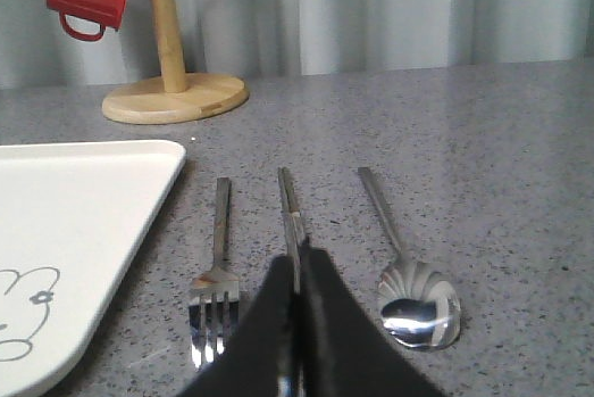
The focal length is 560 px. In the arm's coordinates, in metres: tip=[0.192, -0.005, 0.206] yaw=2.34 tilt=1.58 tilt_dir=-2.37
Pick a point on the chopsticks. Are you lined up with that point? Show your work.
Chopsticks: pixel (291, 205)
Going straight down, the gripper lands: below the picture
Offset right in the picture: about -0.011 m
Offset up in the picture: about 0.226 m
Picture right, in the arm's axes = (cos(yaw), sin(yaw)) = (cos(2.34), sin(2.34)) = (-0.696, 0.718)
Picture up, in the arm's axes = (-sin(yaw), cos(yaw)) = (-0.718, -0.696)
Move = offset right * picture right + offset up * picture up = -0.011 * (-0.696, 0.718) + 0.226 * (-0.718, -0.696) = (-0.155, -0.165) m
Target = tip + move = (0.192, -0.005) + (-0.155, -0.165) = (0.037, -0.170) m
Distance to move = sqrt((-0.155)^2 + (-0.165)^2) = 0.226 m
Lined up (within 0.02 m)? 0.226 >= 0.02, so no
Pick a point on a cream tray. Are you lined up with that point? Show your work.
Cream tray: pixel (57, 223)
Going straight down, the gripper lands: below the picture
Offset right in the picture: about -0.158 m
Offset up in the picture: about 0.216 m
Picture right, in the arm's axes = (cos(yaw), sin(yaw)) = (cos(2.34), sin(2.34)) = (-0.696, 0.718)
Picture up, in the arm's axes = (-sin(yaw), cos(yaw)) = (-0.718, -0.696)
Move = offset right * picture right + offset up * picture up = -0.158 * (-0.696, 0.718) + 0.216 * (-0.718, -0.696) = (-0.045, -0.264) m
Target = tip + move = (0.192, -0.005) + (-0.045, -0.264) = (0.147, -0.269) m
Distance to move = sqrt((-0.045)^2 + (-0.264)^2) = 0.268 m
Lined up (within 0.02 m)? 0.268 >= 0.02, so no
